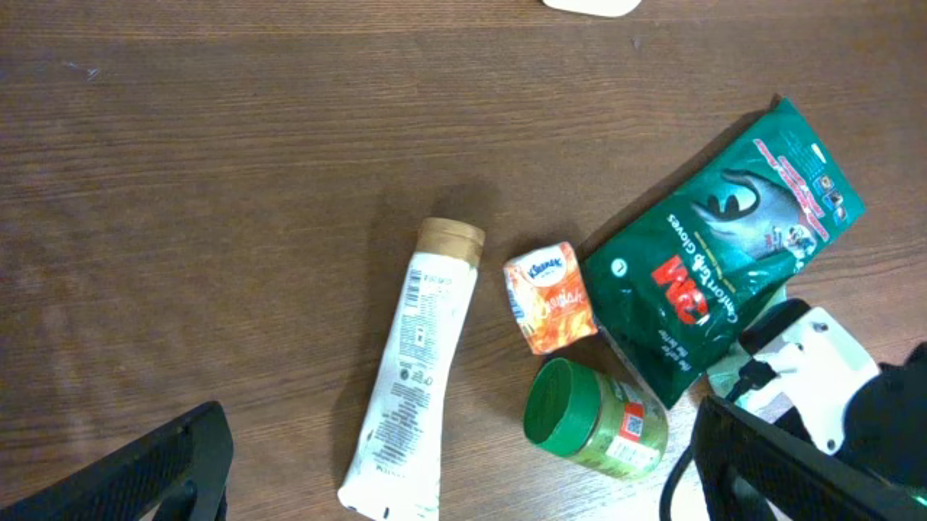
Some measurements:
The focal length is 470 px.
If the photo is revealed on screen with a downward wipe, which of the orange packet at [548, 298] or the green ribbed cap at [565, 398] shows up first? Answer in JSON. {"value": "the orange packet"}
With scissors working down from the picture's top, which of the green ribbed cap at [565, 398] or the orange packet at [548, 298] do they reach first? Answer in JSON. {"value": "the orange packet"}
